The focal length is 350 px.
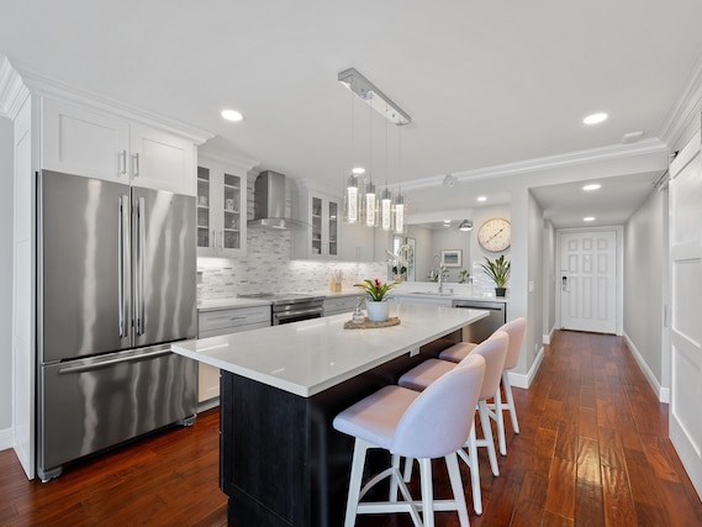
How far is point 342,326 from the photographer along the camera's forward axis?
94.3 inches

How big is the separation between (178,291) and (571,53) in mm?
2997

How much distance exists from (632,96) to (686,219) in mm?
869

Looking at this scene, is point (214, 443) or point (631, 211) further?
point (631, 211)

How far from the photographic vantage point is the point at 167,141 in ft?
9.02

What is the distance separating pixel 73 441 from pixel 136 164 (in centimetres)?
188

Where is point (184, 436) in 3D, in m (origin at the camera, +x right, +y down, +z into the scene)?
(-1.28, 1.33, 2.70)

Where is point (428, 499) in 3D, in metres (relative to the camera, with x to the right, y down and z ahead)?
(0.31, 0.94, 1.38)

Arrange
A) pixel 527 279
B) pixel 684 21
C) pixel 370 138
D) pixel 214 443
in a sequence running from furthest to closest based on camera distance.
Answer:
pixel 527 279 > pixel 370 138 > pixel 214 443 > pixel 684 21

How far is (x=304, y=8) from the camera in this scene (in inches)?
60.9

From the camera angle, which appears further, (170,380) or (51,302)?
(170,380)

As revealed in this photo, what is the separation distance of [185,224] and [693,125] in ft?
12.3

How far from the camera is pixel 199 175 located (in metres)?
3.42

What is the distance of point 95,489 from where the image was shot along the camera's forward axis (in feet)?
6.72

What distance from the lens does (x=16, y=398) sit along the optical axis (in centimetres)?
244

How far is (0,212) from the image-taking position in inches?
96.7

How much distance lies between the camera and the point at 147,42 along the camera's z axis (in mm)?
1802

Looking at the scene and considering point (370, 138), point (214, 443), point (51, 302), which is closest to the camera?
point (51, 302)

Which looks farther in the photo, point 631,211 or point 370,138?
point 631,211

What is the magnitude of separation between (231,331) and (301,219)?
6.18 ft

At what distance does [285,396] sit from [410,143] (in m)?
2.52

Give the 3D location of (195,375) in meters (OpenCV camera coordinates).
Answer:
(-1.28, 0.92, 2.89)

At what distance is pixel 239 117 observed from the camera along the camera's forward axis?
270 centimetres
